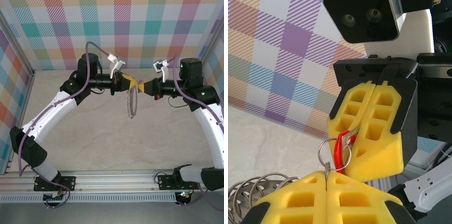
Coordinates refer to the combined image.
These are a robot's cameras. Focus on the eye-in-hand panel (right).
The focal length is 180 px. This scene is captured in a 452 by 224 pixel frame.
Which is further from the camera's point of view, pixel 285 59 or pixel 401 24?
pixel 285 59

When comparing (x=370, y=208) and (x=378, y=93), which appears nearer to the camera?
(x=370, y=208)

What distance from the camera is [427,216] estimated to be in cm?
61.8

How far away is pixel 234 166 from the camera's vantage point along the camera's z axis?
478 mm

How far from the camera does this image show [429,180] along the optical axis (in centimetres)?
43.0

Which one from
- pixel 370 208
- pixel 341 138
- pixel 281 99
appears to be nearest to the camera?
pixel 370 208

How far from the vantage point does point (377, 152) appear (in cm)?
10.4

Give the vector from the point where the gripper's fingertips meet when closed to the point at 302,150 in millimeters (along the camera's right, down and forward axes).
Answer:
(-123, 96, 532)

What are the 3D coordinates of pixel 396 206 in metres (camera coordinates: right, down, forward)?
(0.019, 0.031, 0.062)

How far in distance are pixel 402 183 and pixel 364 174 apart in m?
0.673

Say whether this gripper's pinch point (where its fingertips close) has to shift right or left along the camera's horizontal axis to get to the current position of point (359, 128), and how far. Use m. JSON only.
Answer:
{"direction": "right", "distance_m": 0.019}

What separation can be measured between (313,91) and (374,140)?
1.910ft

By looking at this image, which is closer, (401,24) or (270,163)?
(401,24)

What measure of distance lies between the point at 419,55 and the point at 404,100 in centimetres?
4.7

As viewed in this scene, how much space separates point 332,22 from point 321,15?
0.125ft

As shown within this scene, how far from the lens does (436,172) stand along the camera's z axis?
0.427 meters

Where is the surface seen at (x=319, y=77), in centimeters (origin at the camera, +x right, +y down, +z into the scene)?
(-7.3, -12.3, 64.7)

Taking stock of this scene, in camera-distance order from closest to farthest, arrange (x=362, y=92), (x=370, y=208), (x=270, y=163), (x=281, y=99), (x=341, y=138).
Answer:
(x=370, y=208)
(x=341, y=138)
(x=362, y=92)
(x=270, y=163)
(x=281, y=99)

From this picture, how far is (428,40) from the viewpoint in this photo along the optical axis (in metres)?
0.134

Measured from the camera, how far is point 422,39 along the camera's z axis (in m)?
0.135

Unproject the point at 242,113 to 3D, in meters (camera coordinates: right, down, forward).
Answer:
(-0.356, 0.006, 0.641)

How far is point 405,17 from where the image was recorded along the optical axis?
12.9cm

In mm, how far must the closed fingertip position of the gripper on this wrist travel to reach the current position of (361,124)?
42

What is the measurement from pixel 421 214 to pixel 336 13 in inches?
18.86

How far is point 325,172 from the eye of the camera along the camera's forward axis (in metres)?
0.087

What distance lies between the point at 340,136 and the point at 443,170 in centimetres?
40.1

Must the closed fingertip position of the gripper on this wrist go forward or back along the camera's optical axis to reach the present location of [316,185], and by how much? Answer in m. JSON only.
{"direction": "back", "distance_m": 0.018}
